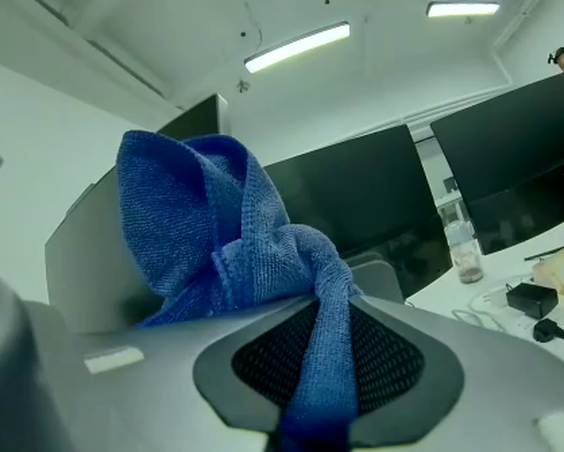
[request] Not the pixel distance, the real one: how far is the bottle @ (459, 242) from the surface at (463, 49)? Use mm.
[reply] 4053 millimetres
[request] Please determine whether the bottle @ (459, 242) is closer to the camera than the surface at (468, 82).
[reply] Yes
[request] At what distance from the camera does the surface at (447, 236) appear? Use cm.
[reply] 45.0 centimetres
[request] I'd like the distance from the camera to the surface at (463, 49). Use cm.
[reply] 172.0 centimetres
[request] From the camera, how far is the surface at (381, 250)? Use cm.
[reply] 38.8 centimetres
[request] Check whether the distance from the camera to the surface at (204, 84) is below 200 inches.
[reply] Yes
